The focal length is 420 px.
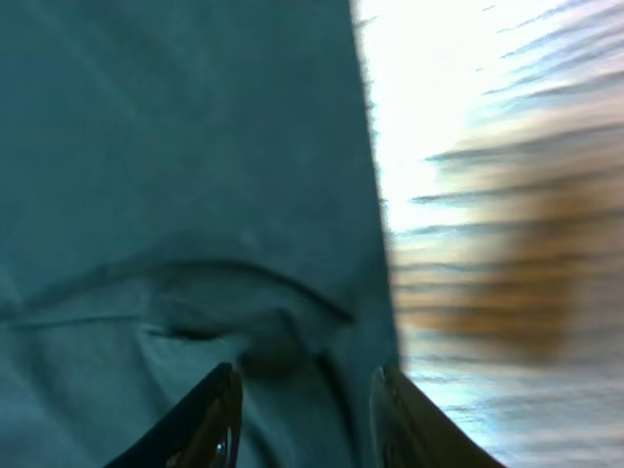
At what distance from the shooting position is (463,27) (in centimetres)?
9.7

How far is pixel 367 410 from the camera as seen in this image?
4.83 inches

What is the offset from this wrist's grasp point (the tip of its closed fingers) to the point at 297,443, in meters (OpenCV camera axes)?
(-0.003, 0.032, 0.038)

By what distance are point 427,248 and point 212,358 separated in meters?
0.078

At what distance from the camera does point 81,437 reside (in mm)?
169

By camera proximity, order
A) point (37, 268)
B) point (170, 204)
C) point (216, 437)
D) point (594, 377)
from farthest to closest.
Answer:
point (37, 268) > point (170, 204) > point (594, 377) > point (216, 437)

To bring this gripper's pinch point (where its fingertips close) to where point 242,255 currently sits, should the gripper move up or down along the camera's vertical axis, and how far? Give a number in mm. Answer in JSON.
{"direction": "up", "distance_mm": 28}

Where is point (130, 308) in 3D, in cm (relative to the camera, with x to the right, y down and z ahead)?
(-6.4, 2.6, 14.8)

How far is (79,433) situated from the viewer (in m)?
0.169

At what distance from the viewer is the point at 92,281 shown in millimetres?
152

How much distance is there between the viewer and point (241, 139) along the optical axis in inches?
4.80

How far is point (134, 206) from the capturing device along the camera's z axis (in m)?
0.139

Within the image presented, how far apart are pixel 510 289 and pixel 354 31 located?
0.075m

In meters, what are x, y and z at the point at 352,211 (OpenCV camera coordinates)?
(0.011, -0.006, 0.114)

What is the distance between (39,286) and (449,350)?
152 mm

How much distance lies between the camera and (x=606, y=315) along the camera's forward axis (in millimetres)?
97

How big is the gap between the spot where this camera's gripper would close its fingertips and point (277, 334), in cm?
3.5

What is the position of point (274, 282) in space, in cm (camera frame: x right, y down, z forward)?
(-1.1, 1.5, 12.6)

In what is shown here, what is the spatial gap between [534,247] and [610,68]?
0.041 meters

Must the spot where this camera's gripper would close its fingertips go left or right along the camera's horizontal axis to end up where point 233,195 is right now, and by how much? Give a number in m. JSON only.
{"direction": "left", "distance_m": 0.022}

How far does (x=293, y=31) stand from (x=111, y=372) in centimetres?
13.5

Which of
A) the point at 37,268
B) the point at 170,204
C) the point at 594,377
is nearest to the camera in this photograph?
the point at 594,377

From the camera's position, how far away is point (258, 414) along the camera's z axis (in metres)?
0.136

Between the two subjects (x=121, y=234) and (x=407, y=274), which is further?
(x=121, y=234)

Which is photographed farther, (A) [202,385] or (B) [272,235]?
(B) [272,235]

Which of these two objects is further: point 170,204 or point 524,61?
point 170,204

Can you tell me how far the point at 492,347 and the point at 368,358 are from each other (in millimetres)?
33
